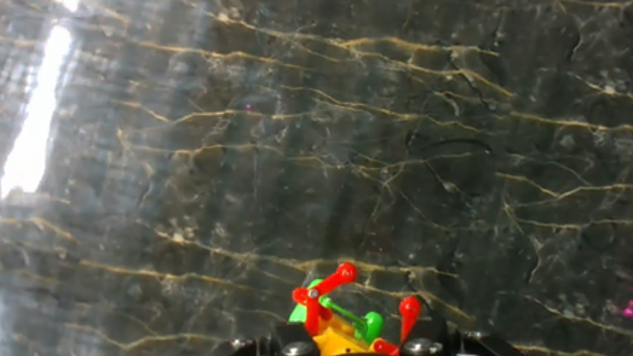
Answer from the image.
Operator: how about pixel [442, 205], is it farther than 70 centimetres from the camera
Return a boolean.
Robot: false
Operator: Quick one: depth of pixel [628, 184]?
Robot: about 40.3 centimetres
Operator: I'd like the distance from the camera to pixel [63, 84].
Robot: about 43.8 centimetres
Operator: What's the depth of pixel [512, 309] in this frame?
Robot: about 41.2 centimetres
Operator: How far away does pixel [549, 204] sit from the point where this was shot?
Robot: about 40.9 centimetres
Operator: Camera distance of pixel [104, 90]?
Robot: about 43.6 centimetres
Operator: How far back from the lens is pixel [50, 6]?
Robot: about 43.9 centimetres
